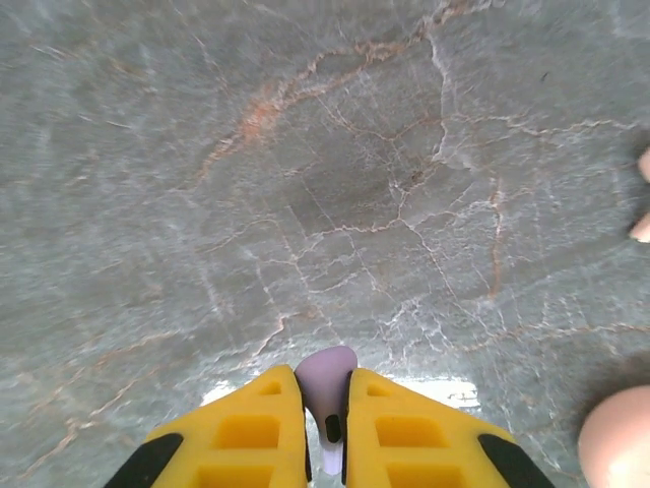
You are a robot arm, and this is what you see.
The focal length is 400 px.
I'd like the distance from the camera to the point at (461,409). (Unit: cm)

15.0 centimeters

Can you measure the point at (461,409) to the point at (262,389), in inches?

4.0 inches

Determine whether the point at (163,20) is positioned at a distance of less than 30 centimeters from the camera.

Yes

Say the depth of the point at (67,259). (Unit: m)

0.154 meters

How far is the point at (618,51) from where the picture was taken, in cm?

12.2 centimeters

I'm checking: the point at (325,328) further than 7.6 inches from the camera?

No

